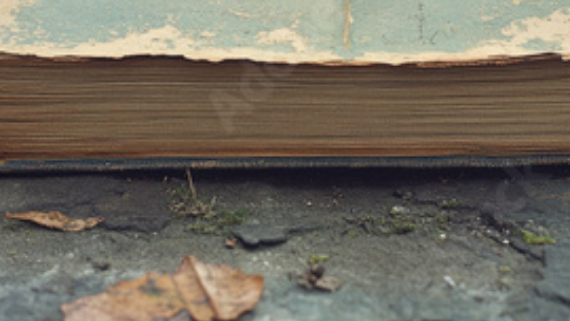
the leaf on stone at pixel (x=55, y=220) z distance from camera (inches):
12
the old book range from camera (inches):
13
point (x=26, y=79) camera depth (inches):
12
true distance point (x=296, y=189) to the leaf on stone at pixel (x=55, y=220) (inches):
2
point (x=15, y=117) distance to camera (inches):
13
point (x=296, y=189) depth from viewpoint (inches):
13
